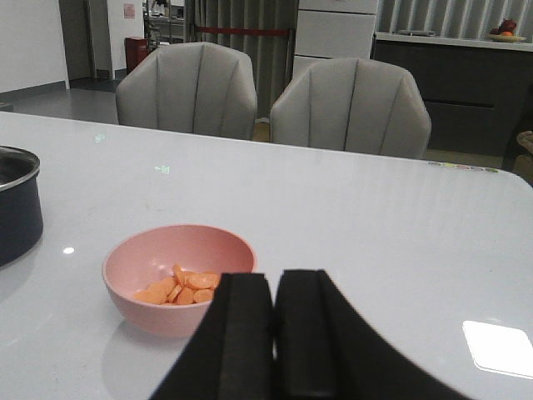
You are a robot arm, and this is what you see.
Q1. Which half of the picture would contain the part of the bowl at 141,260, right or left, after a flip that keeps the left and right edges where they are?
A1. Left

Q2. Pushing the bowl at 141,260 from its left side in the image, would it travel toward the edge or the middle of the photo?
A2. The middle

